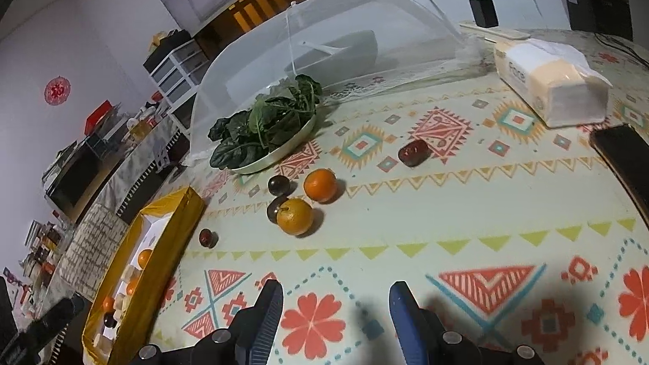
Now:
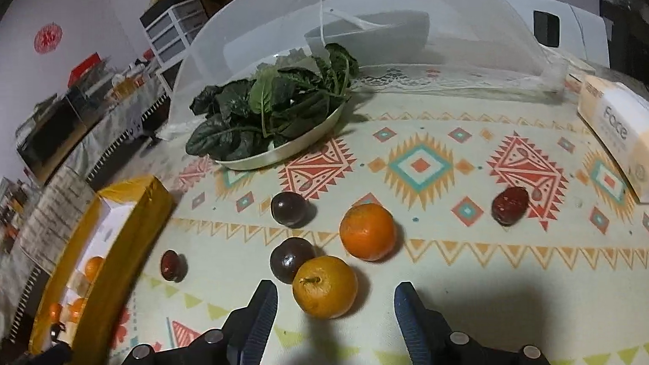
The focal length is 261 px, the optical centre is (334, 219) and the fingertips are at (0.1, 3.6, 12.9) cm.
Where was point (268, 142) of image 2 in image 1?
[267, 151]
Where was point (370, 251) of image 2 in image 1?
[319, 194]
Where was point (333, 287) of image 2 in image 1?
[296, 211]
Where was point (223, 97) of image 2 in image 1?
[231, 125]
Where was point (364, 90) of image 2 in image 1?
[333, 103]
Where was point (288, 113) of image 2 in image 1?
[274, 129]
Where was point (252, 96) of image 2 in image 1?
[250, 122]
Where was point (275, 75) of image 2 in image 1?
[263, 105]
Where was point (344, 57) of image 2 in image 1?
[309, 83]
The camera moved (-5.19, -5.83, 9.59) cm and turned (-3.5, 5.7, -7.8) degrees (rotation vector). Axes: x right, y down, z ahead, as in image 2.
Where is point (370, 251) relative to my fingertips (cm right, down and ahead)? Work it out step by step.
In image 1: (319, 194)
Lens distortion: small
Corrected for the turn = (319, 194) rotated by (3.5, -5.7, 7.8) degrees = (297, 174)
Parallax in y = 174 − 251 = -77 px
Pixels from centre = 174 − 219 = -45 px
Depth = (focal length × move down − pixels from centre × move ahead) ÷ parallax = (261 × (-5.83) − (-45) × 9.59) ÷ (-77) = (-1521.63 − (-431.55)) ÷ (-77) = -1090.08 ÷ (-77) = 14.2 cm
Right of the camera = (x − centre x) × depth ÷ focal length = (370 − 334) × 14.2 ÷ 261 = 2.0 cm
Down from the camera = (y − centre y) × depth ÷ focal length = (251 − 219) × 14.2 ÷ 261 = 1.7 cm
Offset = (right, down, depth) − fingertips = (2.0, 1.7, 14.2) − (0.1, 3.6, 12.9) = (1.9, -1.9, 1.3) cm
Between the fingers? no
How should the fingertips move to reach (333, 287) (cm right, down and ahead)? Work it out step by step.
In image 1: (296, 211)
Lens distortion: small
Corrected for the turn = (296, 211) rotated by (3.5, -5.7, 7.8) degrees = (271, 188)
Parallax in y = 188 − 287 = -99 px
Pixels from centre = 188 − 219 = -31 px
Depth = (focal length × move down − pixels from centre × move ahead) ÷ parallax = (261 × (-5.83) − (-31) × 9.59) ÷ (-99) = (-1521.63 − (-297.29)) ÷ (-99) = -1224.34 ÷ (-99) = 12.4 cm
Right of the camera = (x − centre x) × depth ÷ focal length = (333 − 334) × 12.4 ÷ 261 = 0.0 cm
Down from the camera = (y − centre y) × depth ÷ focal length = (287 − 219) × 12.4 ÷ 261 = 3.2 cm
Offset = (right, down, depth) − fingertips = (0.0, 3.2, 12.4) − (0.1, 3.6, 12.9) = (-0.1, -0.4, -0.5) cm
Between the fingers? yes
